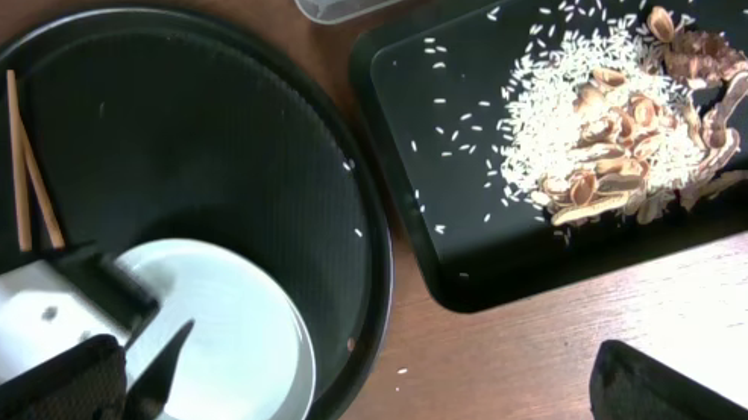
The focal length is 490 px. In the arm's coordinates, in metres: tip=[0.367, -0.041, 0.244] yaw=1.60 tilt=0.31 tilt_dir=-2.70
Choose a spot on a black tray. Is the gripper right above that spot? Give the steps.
Black tray: pixel (499, 260)
Going straight down, the gripper lands at: (404, 184)
Offset right in the image ≈ 0.066 m
Offset up in the image ≈ -0.052 m
Image right, in the arm's axes = (cos(yaw), sin(yaw)) = (cos(1.60), sin(1.60)) = (-0.029, 1.000)
Image up, in the arm's axes = (-sin(yaw), cos(yaw)) = (-1.000, -0.029)
Move = offset right · image right + offset up · image up = 0.066 · (-0.029, 1.000) + (-0.052) · (-1.000, -0.029) = (0.050, 0.068) m
Goal = tip + move = (0.367, -0.041) + (0.050, 0.068) = (0.417, 0.027) m
Distance to move = √(0.050² + 0.068²) = 0.084 m
Lined up (within 0.02 m)? 0.084 ≥ 0.02, so no
